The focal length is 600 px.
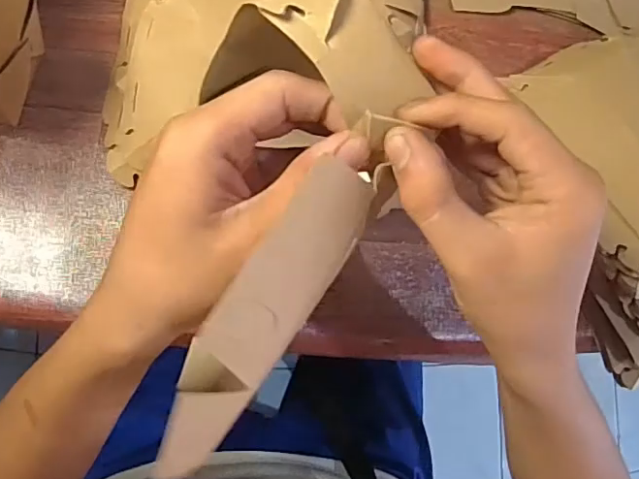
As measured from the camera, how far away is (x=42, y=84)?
399mm

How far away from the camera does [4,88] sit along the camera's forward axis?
340mm

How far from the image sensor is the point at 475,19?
47.9cm

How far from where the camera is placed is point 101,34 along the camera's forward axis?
41.4 cm

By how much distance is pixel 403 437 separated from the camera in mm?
559

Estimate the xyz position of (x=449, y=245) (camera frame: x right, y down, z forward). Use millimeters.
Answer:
(47, 3, 216)

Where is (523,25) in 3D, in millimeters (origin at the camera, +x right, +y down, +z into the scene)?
(183, -187, 484)

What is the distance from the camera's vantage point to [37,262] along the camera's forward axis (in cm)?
36.9

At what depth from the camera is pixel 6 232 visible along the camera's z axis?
14.53 inches

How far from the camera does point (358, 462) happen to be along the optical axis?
49.2 cm

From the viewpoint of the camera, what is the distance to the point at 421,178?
213mm

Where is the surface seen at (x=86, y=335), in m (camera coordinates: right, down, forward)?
(-0.096, 0.042, 0.232)
